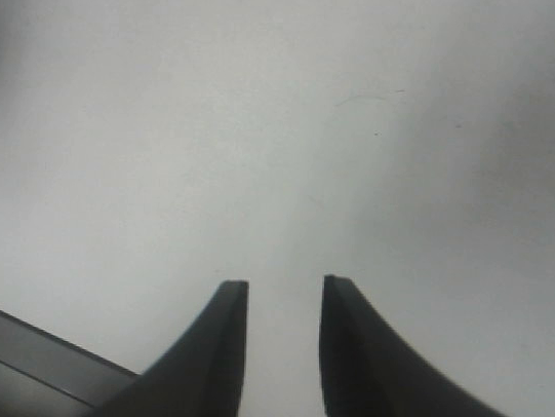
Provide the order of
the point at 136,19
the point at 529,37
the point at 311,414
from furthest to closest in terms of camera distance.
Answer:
the point at 311,414, the point at 136,19, the point at 529,37

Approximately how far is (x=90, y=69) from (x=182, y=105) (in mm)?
44

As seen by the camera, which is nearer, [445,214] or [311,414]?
[445,214]

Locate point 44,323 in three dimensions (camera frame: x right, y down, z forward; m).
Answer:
(-0.116, 0.057, 0.262)

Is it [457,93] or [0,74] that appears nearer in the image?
[457,93]

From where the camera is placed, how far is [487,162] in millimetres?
202

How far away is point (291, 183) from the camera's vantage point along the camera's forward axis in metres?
0.217

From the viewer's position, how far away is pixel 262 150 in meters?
0.216

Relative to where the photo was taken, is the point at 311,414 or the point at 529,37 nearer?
the point at 529,37

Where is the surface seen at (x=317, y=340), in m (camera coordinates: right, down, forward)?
(0.018, 0.059, 0.234)

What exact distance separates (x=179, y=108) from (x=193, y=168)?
0.088 feet

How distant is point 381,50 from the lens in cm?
19.9

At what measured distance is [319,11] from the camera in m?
0.199

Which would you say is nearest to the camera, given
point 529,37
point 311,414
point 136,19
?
point 529,37

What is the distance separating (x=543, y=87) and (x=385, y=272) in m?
0.095

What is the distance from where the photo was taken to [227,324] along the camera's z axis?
0.310 ft

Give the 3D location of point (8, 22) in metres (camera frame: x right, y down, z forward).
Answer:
(-0.119, -0.083, 0.227)

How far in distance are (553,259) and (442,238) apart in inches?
1.69

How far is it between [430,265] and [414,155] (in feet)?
0.153

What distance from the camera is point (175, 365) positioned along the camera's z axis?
3.22 inches

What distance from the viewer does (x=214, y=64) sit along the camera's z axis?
0.212 m

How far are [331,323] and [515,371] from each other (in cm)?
15.2

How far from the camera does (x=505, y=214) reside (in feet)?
0.673
